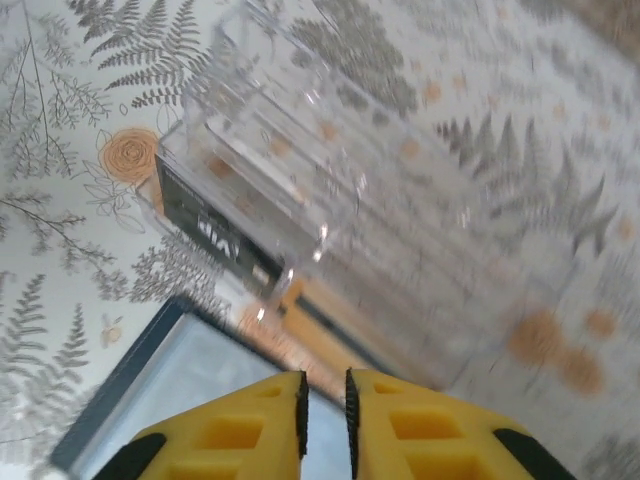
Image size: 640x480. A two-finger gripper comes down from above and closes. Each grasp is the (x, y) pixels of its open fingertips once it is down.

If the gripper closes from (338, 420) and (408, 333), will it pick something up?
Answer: No

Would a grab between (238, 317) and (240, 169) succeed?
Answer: Yes

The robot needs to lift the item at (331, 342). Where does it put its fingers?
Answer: [[254, 303], [304, 251]]

